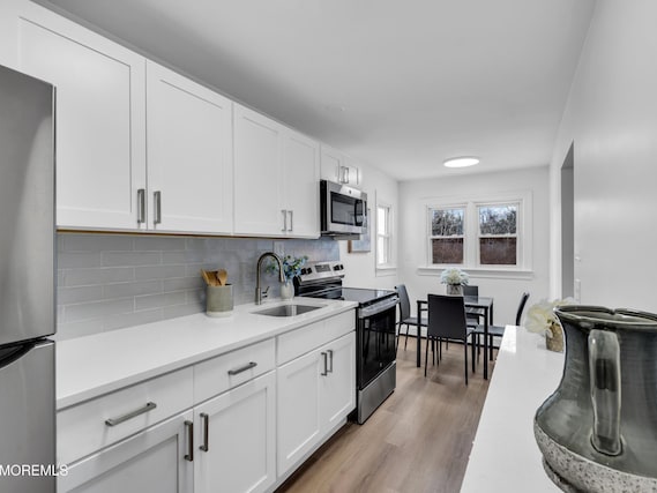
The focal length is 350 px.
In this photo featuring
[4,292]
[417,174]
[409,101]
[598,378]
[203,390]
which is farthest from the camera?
[417,174]

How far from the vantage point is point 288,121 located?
9.91 ft

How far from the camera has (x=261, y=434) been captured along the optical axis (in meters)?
1.72

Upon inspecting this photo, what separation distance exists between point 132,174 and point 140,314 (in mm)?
769

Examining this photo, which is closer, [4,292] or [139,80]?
[4,292]

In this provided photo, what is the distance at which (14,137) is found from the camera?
730 mm

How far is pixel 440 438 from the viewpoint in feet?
8.30

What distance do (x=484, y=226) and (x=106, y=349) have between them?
4.91 metres

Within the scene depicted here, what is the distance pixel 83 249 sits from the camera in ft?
5.24

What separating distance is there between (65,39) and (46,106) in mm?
742

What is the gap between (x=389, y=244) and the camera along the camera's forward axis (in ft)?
17.7

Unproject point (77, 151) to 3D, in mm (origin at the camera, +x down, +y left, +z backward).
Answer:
(-364, 965, -1317)

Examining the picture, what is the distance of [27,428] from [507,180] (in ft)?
17.5

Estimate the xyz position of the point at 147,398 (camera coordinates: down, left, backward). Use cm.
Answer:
(54, 64, -121)

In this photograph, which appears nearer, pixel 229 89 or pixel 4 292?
pixel 4 292

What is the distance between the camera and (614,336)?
1.61 ft

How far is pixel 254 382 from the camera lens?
1679mm

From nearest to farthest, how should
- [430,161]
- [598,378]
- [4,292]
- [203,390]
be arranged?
[598,378] → [4,292] → [203,390] → [430,161]

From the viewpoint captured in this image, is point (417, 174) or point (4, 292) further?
point (417, 174)

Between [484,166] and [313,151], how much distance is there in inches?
114

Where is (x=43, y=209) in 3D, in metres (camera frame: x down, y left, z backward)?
(-0.08, 0.65, -0.77)

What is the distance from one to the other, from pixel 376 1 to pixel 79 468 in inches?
80.0

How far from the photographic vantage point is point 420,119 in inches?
115
